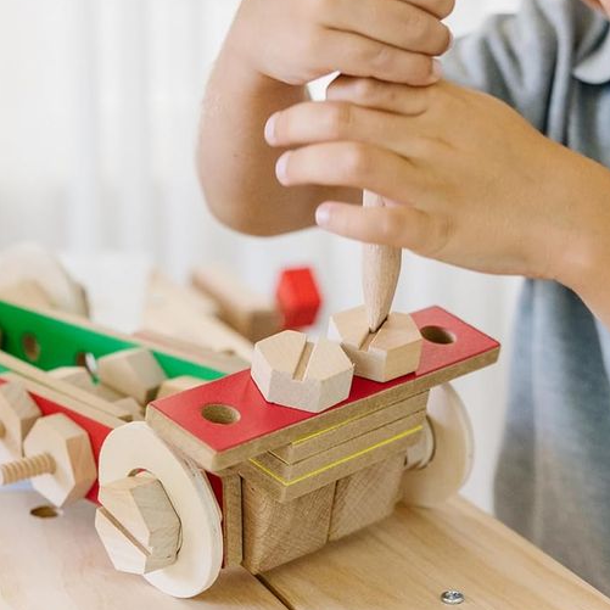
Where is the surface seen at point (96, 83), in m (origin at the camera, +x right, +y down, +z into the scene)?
(-0.25, -0.27, 1.64)

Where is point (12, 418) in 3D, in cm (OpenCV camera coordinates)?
(-14, 5, 63)

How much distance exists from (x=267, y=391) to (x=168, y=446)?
4cm

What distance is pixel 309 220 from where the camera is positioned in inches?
35.1

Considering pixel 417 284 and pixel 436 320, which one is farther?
pixel 417 284

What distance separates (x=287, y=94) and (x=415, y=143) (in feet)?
0.70

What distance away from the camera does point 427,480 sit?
0.63 meters

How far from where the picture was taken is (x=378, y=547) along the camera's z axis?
60 cm

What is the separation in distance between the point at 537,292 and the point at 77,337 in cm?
32

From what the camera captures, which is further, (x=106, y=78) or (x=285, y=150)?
(x=106, y=78)

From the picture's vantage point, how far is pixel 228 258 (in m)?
1.78

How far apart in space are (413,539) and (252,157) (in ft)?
0.92

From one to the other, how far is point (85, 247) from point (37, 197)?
9 centimetres

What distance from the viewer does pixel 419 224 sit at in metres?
0.56

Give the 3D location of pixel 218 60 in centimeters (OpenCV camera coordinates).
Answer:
(-5, -14, 76)

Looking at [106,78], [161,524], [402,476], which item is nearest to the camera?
[161,524]

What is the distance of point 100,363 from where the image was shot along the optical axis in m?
0.67

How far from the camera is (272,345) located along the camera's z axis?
54cm

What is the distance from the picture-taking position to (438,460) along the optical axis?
621mm

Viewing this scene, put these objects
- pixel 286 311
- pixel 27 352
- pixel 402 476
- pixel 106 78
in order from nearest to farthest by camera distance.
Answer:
pixel 402 476 → pixel 27 352 → pixel 286 311 → pixel 106 78

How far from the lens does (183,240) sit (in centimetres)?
173

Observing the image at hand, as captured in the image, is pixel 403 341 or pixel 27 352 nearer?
pixel 403 341

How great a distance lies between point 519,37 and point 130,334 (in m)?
0.36
